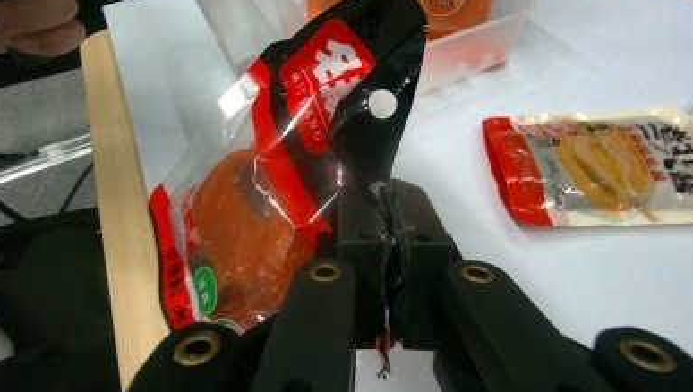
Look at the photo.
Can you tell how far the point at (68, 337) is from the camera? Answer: about 0.263 meters
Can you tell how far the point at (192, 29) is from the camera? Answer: about 0.389 meters
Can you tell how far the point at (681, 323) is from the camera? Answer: about 0.194 meters
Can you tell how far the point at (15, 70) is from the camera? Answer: about 1.204 meters
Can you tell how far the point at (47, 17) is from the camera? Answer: about 0.186 meters
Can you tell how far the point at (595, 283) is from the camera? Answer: about 0.208 meters
